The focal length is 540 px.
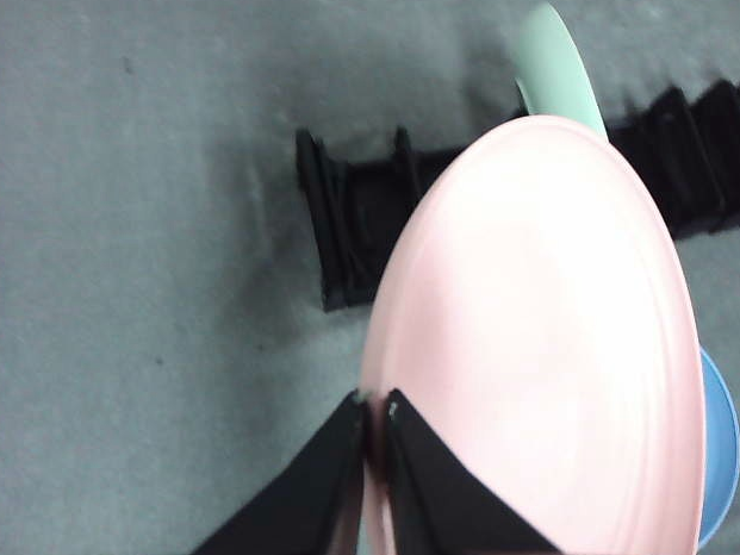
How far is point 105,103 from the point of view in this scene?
0.44m

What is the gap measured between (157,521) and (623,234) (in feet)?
1.14

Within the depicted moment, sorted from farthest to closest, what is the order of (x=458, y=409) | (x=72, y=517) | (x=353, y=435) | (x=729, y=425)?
(x=729, y=425) > (x=72, y=517) > (x=458, y=409) > (x=353, y=435)

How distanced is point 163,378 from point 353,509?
335 mm

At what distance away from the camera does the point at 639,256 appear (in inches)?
8.59

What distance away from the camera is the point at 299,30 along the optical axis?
483mm

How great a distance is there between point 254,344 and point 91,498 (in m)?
0.15

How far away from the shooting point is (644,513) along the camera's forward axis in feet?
0.68

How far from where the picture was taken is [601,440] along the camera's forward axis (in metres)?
0.20

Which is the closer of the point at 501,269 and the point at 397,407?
the point at 397,407

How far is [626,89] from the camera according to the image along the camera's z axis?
1.675 feet

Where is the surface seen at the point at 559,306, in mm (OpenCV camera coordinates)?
(67, 10, 191)

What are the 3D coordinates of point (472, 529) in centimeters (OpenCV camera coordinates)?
(1.4, 3.3, 7.2)

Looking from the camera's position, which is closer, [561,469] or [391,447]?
[391,447]

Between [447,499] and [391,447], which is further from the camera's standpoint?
[391,447]

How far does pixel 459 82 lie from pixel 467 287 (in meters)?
0.38

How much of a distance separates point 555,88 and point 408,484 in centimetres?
27.1

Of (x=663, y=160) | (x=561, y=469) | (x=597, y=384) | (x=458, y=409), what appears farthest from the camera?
(x=663, y=160)

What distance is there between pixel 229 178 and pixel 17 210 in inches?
6.22

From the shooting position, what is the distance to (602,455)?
0.20m

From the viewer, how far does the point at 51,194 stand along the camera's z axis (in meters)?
0.42

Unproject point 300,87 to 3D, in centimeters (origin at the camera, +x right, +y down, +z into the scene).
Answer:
(-6.0, -16.4, 46.9)

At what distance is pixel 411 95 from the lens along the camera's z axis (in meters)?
0.48
